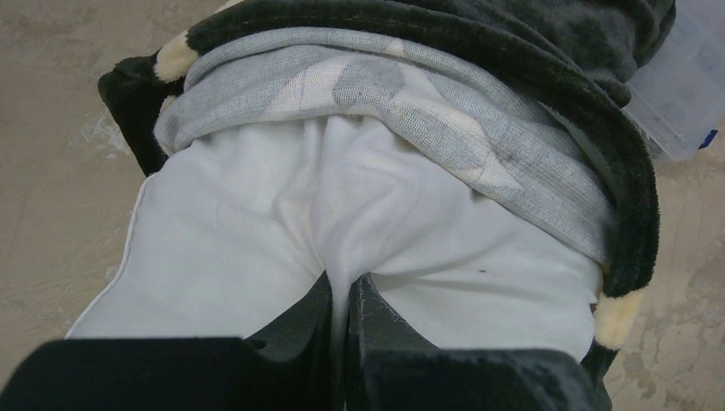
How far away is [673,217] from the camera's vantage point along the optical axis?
409 mm

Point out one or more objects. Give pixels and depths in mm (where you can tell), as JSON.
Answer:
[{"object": "pillow", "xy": [257, 215], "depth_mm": 157}, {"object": "clear plastic box", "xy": [685, 86]}]

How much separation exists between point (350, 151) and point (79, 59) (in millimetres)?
322

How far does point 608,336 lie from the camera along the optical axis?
200mm

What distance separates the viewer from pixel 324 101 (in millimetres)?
154

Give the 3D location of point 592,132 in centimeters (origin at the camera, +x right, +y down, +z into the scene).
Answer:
(10.9, -3.7, 17.6)

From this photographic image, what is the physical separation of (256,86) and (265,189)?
0.046m

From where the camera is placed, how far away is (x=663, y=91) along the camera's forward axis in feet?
1.288

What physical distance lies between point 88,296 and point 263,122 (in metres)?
0.249

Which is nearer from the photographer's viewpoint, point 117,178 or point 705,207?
point 117,178

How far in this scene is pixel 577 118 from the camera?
17.5 centimetres

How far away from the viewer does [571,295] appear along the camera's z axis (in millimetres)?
183

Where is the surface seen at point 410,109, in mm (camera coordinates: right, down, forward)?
(18, -42, 156)

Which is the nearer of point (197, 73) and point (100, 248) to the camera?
point (197, 73)

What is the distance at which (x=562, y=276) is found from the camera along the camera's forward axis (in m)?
0.181

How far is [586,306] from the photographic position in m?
0.188

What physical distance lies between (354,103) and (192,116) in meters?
0.079

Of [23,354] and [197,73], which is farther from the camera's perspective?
[23,354]
